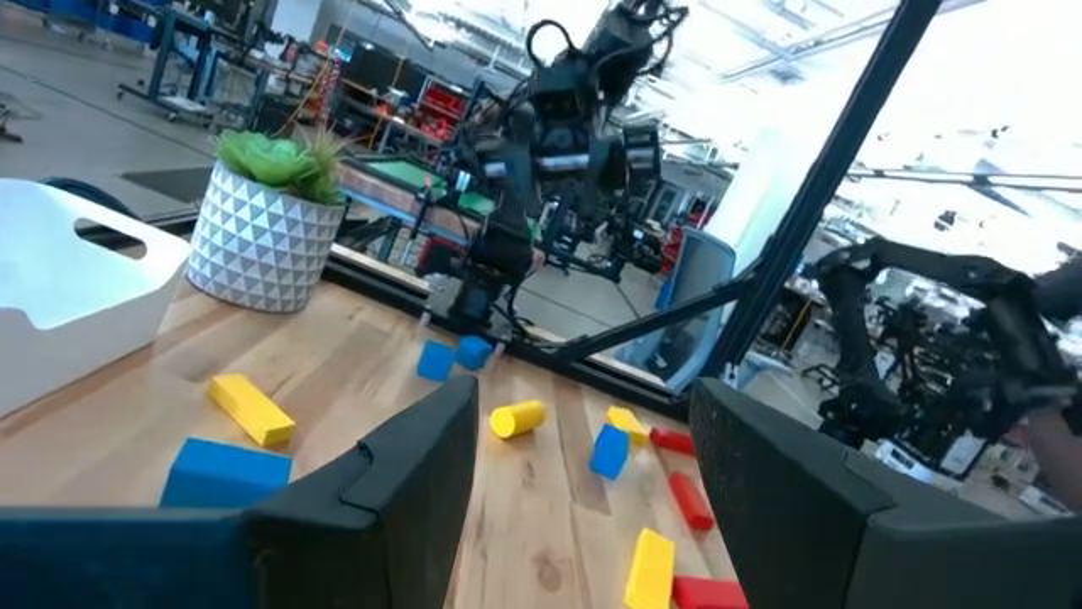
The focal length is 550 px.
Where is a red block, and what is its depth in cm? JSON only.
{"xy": [688, 493], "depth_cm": 57.5}
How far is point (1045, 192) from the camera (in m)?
4.234
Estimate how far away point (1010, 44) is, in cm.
379.5
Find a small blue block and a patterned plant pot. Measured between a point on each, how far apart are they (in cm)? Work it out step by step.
Small blue block: pixel (614, 438), depth: about 58.2 cm
Patterned plant pot: pixel (264, 230), depth: about 54.1 cm
Gap in the image plane: about 41.3 cm
Depth gap = 58.2 - 54.1 = 4.1 cm
Distance = sqrt(gap in the image plane^2 + depth gap^2) = sqrt(41.3^2 + 4.1^2) = 41.5 cm
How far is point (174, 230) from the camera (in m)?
0.640
